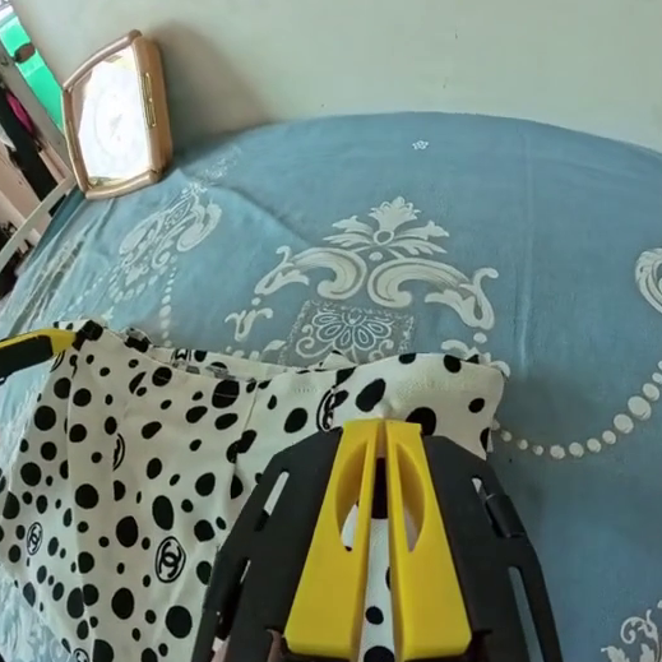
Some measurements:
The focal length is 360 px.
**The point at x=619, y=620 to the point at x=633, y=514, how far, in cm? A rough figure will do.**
about 8 centimeters

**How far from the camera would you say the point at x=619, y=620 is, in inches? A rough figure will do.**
about 5 inches

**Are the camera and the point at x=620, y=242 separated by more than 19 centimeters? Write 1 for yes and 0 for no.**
1

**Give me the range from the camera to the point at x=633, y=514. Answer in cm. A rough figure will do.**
about 18 centimeters

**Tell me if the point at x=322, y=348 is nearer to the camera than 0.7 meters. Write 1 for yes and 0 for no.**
1

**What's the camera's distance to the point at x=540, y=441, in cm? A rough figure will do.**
about 24 centimeters

